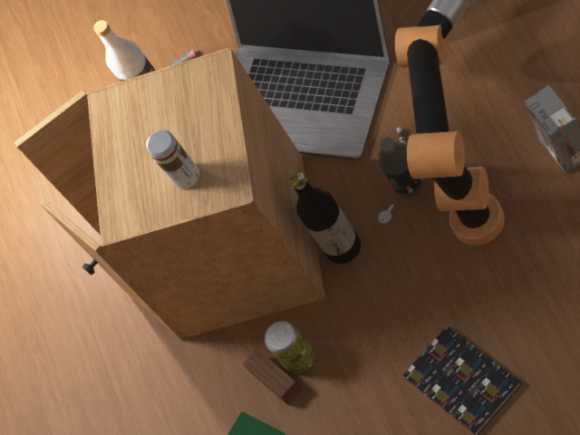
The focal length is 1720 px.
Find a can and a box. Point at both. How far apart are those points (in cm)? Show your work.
Can: at (289, 347), depth: about 327.8 cm
Box: at (555, 128), depth: about 325.9 cm
Difference in the image plane: about 65.5 cm
Depth difference = 327.8 - 325.9 = 1.9 cm
Distance = sqrt(difference in the image plane^2 + depth difference^2) = sqrt(65.5^2 + 1.9^2) = 65.5 cm
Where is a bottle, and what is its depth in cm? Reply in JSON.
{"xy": [398, 168], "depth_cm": 338.0}
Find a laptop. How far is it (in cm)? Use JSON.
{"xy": [315, 68], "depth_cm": 368.3}
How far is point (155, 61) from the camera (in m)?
3.85
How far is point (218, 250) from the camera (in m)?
3.21
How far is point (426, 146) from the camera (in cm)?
307.7
